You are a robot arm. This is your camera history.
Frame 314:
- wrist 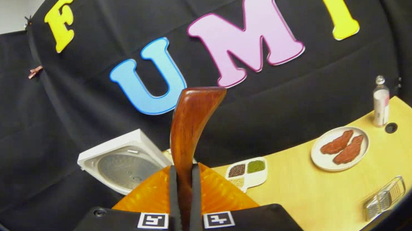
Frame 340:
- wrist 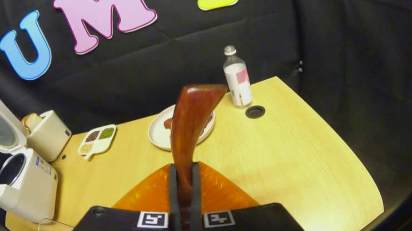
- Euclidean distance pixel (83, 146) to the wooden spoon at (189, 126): 25.0 inches
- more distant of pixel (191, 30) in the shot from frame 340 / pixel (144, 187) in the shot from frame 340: pixel (191, 30) in the shot from frame 340
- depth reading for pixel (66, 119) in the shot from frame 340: 26.9 inches
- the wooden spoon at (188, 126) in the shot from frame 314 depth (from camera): 4.5 inches
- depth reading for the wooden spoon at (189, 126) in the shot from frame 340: 4.2 inches
